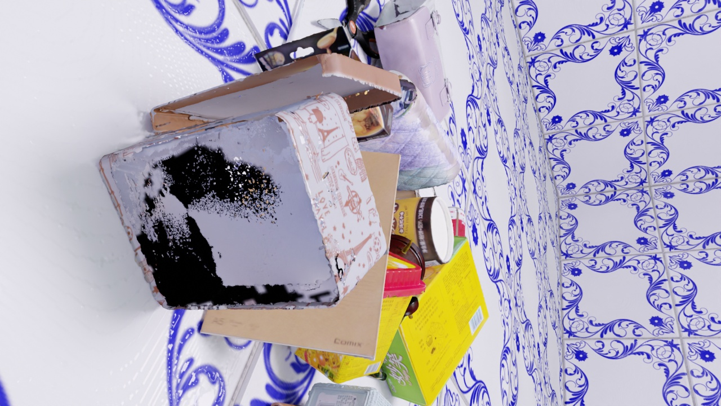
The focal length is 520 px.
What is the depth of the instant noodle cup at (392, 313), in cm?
54.2
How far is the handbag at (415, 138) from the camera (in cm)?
71.4
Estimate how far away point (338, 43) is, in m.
0.538
